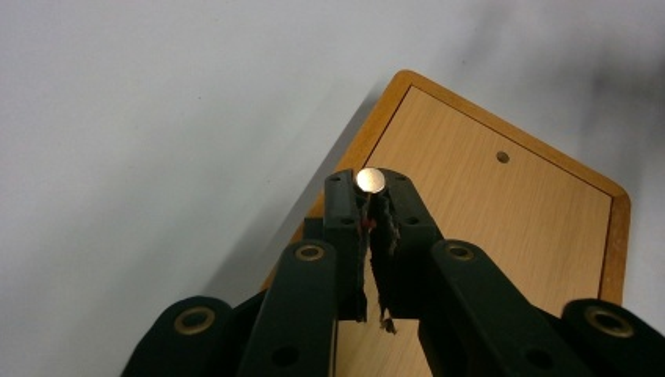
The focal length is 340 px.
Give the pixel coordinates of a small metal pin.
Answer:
[372, 179]

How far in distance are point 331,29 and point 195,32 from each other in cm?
7.2

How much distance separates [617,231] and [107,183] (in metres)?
0.21

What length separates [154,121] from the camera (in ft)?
0.49

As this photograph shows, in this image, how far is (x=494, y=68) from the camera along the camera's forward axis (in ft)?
0.66

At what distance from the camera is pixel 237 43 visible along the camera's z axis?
174mm

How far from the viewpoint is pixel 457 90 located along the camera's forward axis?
189 millimetres

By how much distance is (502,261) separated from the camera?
12.2cm

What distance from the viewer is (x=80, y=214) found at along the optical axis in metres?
0.13

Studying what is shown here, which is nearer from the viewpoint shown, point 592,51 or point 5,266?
point 5,266

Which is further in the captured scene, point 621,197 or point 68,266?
point 621,197

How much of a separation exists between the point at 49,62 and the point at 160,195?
8.3 cm

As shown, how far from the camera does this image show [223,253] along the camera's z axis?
0.431ft

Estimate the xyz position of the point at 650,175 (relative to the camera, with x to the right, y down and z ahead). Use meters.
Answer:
(0.179, -0.008, 0.191)

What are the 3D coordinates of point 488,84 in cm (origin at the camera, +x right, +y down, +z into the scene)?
(9.0, -6.1, 19.6)

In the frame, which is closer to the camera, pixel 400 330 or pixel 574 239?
pixel 400 330

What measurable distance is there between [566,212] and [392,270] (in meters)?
0.12

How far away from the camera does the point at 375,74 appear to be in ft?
0.60
